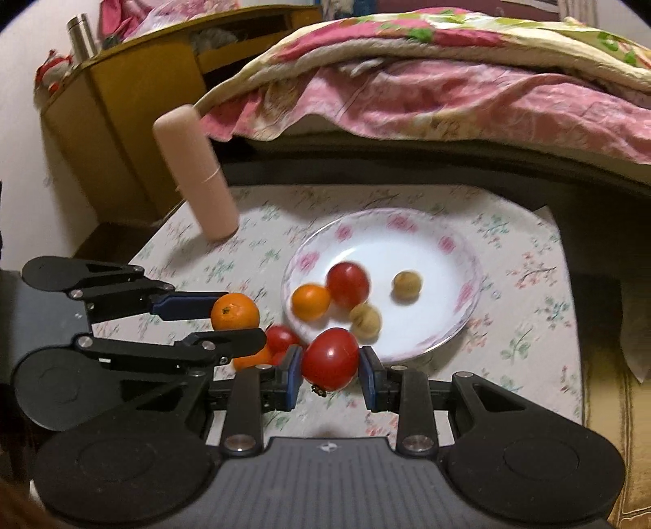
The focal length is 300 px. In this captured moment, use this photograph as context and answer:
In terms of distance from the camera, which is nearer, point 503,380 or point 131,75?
point 503,380

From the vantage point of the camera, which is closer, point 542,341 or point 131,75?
point 542,341

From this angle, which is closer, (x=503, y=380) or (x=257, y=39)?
(x=503, y=380)

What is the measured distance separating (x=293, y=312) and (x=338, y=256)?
9.5 cm

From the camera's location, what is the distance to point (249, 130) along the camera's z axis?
0.38 metres

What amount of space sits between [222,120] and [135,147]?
411 mm

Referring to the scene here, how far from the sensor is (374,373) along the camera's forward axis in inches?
4.40

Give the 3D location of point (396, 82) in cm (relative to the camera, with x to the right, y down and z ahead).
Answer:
(7.9, -23.5, 29.8)

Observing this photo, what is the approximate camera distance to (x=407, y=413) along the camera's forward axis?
71mm

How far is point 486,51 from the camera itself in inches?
10.26

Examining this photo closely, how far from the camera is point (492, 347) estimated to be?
234 mm

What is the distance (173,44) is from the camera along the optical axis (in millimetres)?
583

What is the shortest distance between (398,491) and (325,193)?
41.8 cm

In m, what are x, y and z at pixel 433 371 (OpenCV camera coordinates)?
(0.087, 0.074, 0.236)

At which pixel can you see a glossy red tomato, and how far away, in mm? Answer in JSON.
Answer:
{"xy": [330, 358], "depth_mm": 140}

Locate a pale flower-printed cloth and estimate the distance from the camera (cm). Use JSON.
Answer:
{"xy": [529, 309], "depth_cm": 24.6}

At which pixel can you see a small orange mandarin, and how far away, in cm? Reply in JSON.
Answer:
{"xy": [311, 302], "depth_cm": 25.3}

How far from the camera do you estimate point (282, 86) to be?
14.26 inches

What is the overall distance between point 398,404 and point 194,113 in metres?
0.36

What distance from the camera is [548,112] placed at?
243mm
